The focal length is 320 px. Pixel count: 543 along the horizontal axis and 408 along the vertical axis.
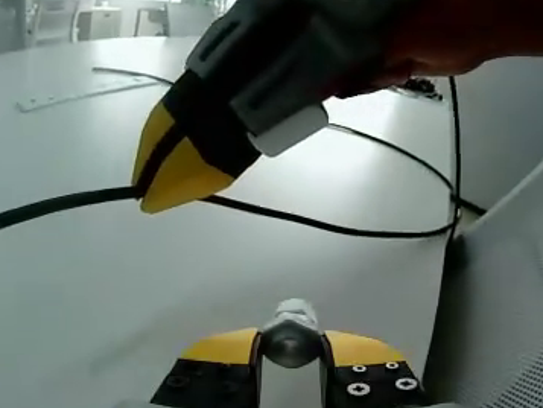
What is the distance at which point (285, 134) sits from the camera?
130mm

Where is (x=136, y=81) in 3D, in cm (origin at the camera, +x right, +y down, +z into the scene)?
(-27.9, -24.5, 58.2)

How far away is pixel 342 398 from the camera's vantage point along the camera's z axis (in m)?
0.069

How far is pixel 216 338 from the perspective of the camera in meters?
0.103

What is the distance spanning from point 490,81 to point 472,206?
3.314ft

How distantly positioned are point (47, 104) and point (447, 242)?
623 millimetres

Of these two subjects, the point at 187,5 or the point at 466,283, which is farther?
the point at 187,5

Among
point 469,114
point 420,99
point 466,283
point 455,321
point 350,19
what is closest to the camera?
point 350,19

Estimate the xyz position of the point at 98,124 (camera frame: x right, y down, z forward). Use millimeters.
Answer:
(-240, -106, 388)

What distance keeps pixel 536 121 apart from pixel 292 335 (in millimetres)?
2542

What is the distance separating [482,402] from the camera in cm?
15.3

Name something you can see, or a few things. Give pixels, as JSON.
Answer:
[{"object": "cable gland", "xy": [288, 332]}]

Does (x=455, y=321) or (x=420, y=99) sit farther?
(x=420, y=99)

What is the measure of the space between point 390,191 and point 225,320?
0.299 metres

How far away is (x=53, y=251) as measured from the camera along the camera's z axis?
0.200 metres

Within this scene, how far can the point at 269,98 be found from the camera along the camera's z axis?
0.127 m

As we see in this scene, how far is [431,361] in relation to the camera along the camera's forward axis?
225 mm

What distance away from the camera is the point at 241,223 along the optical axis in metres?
0.288
